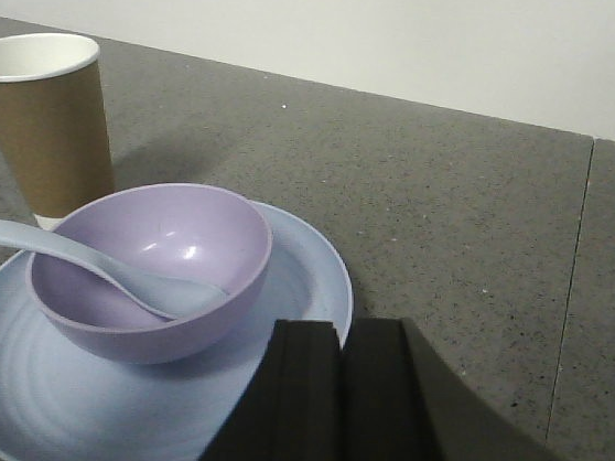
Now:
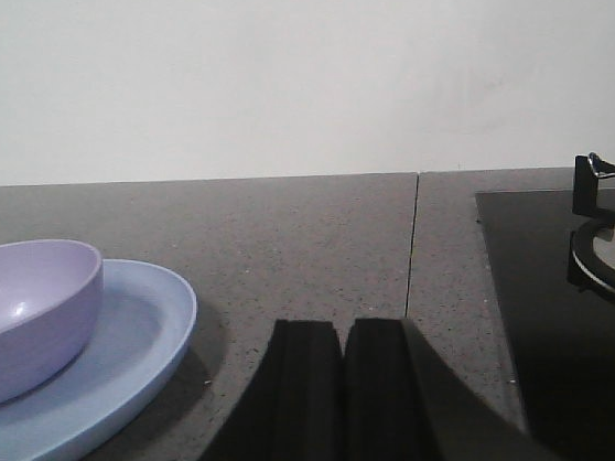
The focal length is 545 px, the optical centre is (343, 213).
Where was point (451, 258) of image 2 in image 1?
out of view
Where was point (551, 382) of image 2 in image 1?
out of view
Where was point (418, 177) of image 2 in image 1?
[592, 146]
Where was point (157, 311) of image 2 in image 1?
[308, 280]
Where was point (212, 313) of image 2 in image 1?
[357, 290]
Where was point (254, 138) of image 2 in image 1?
[418, 59]
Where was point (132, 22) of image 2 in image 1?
out of view
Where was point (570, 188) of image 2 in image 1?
out of view
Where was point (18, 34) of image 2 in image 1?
out of view
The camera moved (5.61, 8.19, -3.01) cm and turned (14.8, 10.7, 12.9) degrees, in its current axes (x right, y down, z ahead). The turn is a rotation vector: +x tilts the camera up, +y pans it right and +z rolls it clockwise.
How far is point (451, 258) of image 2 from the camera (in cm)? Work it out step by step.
In image 1: out of view, so can't triangulate
Depth ≈ 43.5 cm
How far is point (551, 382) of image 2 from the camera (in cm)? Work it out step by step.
In image 1: out of view, so can't triangulate
Depth ≈ 28.0 cm
